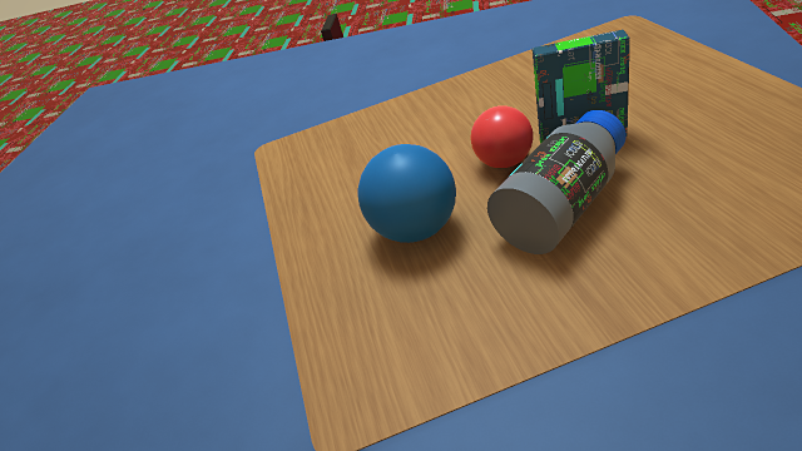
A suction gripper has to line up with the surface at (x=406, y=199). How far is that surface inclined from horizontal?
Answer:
62°
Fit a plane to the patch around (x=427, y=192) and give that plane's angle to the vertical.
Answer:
27°
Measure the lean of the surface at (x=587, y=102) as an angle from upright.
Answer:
0°
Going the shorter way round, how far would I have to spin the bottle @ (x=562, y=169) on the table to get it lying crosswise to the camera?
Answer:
50°
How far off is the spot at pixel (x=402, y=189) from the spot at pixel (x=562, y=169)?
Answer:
3 in
